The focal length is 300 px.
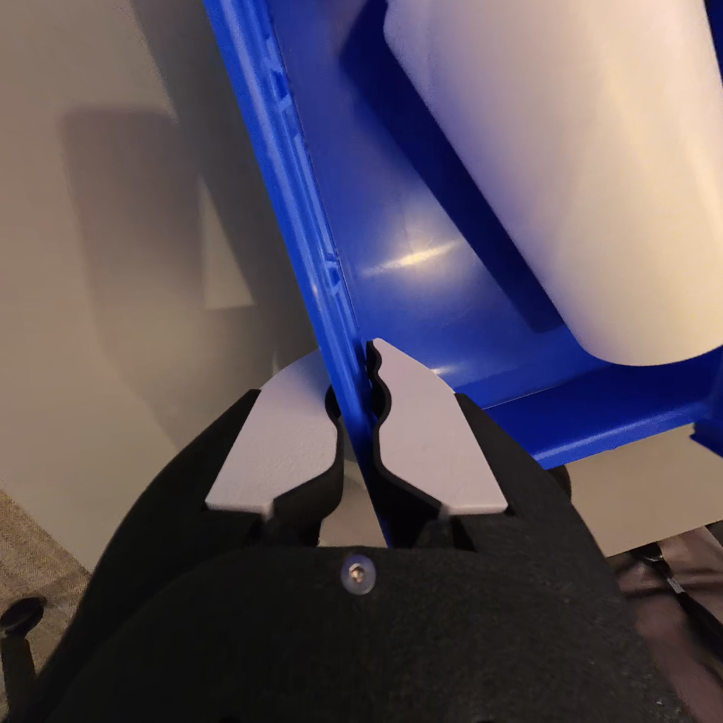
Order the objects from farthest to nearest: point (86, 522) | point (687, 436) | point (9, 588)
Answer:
point (9, 588) → point (687, 436) → point (86, 522)

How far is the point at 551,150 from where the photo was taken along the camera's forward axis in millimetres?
101

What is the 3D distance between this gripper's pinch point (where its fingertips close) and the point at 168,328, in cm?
10.5

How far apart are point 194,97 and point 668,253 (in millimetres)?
199

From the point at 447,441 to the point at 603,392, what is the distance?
0.174 metres

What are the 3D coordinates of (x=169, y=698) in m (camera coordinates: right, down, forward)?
(-0.024, 0.042, 0.038)

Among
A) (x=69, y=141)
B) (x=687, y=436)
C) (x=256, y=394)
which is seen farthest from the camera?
(x=687, y=436)

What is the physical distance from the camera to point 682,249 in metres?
0.112

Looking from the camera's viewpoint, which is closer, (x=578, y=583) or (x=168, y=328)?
(x=578, y=583)

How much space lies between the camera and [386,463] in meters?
0.072

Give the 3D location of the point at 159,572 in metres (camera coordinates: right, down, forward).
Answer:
(-0.035, 0.036, 0.052)

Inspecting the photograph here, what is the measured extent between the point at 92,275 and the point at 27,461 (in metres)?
0.125

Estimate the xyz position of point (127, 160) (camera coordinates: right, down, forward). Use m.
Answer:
(-0.103, -0.088, 0.133)

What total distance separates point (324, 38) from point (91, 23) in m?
0.088

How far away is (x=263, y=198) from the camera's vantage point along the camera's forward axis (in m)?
0.147

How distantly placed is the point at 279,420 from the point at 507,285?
15.3cm

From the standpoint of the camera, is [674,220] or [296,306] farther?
[296,306]

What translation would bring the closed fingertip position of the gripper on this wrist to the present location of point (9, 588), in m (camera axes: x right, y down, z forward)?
(-1.306, 0.850, 0.983)

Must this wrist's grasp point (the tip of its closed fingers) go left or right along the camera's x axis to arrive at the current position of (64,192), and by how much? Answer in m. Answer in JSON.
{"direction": "left", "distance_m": 0.130}

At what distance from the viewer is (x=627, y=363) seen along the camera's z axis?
14.9 cm

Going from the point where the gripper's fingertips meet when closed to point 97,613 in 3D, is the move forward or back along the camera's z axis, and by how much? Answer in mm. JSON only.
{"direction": "back", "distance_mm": 97}

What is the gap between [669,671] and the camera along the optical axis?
12.65 inches

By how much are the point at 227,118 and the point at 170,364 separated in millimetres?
125

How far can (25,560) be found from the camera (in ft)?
3.577

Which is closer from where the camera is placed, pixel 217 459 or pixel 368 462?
pixel 217 459

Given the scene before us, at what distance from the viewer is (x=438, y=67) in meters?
0.102

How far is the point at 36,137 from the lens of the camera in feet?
0.412
